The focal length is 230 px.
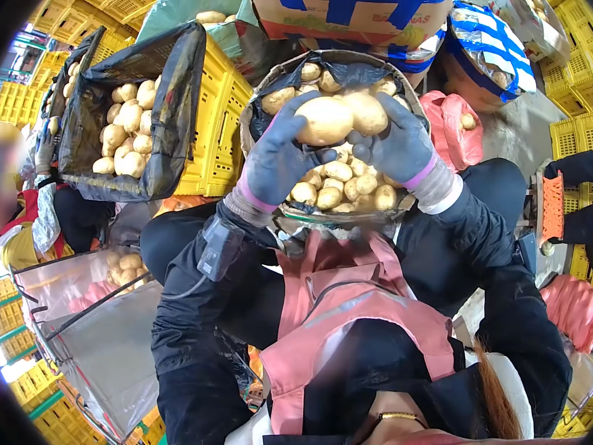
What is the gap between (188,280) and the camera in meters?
0.270

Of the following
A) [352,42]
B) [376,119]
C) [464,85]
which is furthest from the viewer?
[464,85]

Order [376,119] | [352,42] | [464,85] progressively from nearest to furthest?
[376,119]
[352,42]
[464,85]

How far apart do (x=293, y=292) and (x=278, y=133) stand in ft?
1.090

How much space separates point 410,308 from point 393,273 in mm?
166

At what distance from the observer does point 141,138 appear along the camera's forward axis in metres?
0.514

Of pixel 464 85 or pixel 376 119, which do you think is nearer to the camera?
pixel 376 119

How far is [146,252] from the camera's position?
324mm

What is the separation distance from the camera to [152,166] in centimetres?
36.9

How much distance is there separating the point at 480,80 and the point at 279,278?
2.666 feet

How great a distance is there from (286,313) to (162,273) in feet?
0.800

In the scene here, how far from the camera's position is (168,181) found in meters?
0.405

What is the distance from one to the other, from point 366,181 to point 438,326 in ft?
1.304

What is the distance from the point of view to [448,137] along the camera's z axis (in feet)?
1.620

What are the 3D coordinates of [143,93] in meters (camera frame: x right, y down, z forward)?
(-0.493, -0.395, 0.508)

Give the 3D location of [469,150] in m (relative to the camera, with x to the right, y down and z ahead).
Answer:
(0.576, -0.241, 0.571)

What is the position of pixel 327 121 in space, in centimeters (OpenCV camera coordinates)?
(3.3, -11.1, 23.3)

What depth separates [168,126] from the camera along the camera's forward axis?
1.246 feet

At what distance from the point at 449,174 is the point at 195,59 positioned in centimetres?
53.0

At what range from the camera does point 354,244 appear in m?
0.746

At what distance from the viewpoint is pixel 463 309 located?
796mm

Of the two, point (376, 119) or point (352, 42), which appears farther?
point (352, 42)
